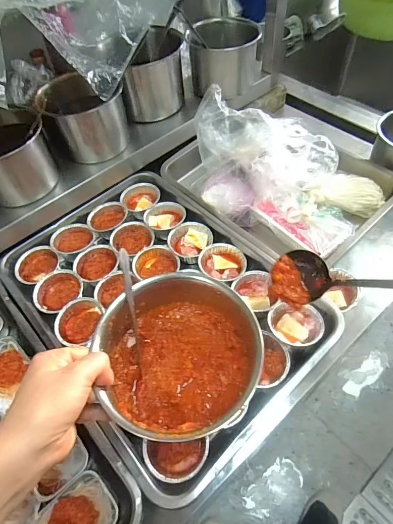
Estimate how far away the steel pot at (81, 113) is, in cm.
65.6
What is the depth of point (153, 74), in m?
0.647
